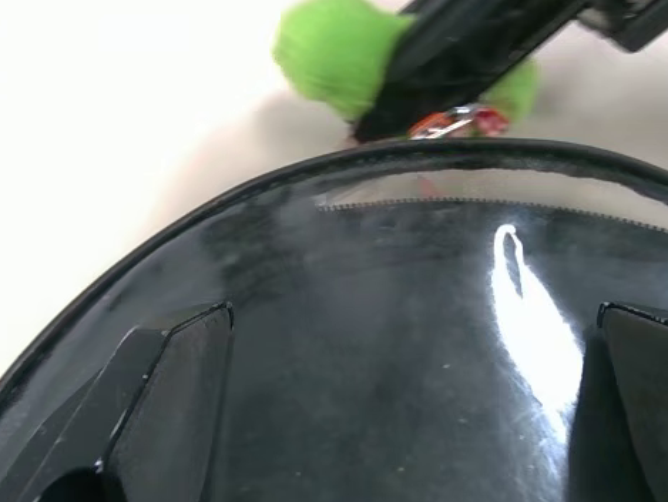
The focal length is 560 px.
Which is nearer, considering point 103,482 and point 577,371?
point 103,482

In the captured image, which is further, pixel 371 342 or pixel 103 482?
pixel 371 342

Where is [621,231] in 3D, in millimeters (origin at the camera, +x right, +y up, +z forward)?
(59, 4, 112)

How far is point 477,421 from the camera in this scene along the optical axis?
0.094 m

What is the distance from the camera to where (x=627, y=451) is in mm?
87

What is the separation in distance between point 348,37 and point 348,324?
72 mm

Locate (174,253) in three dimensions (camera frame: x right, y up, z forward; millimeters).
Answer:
(-35, -1, 128)

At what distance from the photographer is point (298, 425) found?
0.098 m

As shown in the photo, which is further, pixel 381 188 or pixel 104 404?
pixel 381 188

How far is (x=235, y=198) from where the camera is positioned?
13.2cm

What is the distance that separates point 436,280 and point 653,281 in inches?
1.63

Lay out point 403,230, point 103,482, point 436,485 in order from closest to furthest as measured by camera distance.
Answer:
point 103,482 < point 436,485 < point 403,230

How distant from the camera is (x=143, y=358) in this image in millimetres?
73

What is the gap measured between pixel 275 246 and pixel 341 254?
0.015 meters

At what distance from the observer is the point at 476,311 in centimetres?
10.7

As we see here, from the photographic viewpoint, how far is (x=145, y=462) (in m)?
0.066

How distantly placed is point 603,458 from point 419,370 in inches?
1.33

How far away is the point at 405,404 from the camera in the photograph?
0.098 m

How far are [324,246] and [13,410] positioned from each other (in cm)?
6.7

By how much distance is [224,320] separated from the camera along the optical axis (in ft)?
0.344

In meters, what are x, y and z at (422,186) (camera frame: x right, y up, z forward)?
(0.020, 0.015, 0.129)

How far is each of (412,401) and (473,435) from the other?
1.2cm

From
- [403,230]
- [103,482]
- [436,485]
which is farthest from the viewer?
[403,230]
